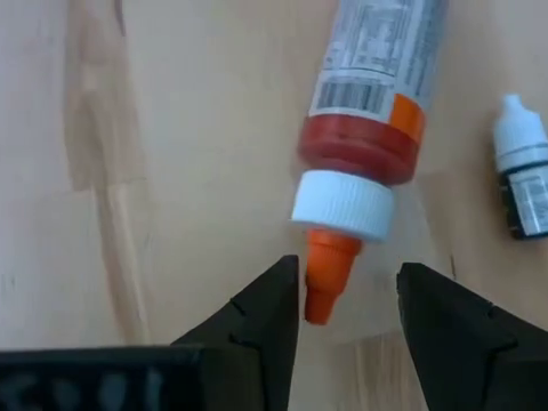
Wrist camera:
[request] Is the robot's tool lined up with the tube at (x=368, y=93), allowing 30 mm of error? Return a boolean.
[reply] False
